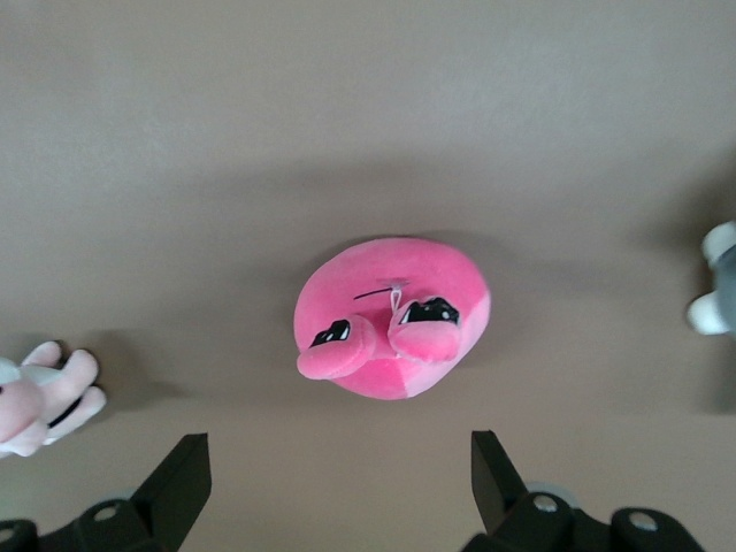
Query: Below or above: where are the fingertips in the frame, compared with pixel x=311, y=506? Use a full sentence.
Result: The fingertips appear above pixel x=311, y=506 in the frame.
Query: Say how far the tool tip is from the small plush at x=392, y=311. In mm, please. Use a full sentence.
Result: The distance from the fingertips to the small plush at x=392, y=311 is 191 mm.
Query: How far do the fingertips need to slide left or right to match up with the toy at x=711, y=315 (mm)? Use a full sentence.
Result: I need to move sideways to line up with the toy at x=711, y=315, and the move is 346 mm to the right.
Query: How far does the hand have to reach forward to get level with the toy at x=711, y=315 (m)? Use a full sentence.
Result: The fingertips would draw level with the toy at x=711, y=315 after a forward move of 0.265 m.
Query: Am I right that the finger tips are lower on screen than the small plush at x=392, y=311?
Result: Yes.
